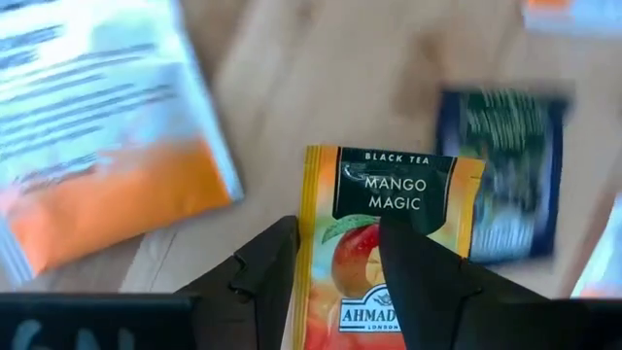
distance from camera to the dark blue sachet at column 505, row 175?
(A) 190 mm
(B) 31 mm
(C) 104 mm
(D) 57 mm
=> (C)
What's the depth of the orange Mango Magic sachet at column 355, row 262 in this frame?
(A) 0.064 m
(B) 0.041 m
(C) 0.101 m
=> (C)
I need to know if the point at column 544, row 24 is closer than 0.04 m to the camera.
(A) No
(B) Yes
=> (A)
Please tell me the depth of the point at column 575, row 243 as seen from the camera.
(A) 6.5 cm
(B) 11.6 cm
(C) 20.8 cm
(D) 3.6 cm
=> (B)
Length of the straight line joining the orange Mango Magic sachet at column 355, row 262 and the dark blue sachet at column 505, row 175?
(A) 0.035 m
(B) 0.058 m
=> (B)
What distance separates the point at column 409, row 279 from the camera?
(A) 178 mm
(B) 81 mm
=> (B)
